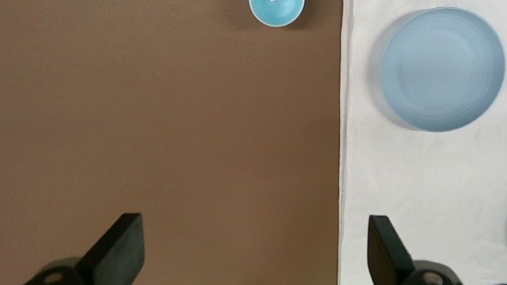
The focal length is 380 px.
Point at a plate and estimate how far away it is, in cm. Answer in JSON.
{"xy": [444, 56], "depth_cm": 60.9}
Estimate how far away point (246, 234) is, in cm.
67.7
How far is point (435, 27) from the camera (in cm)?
60.2
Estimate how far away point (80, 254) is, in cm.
69.0
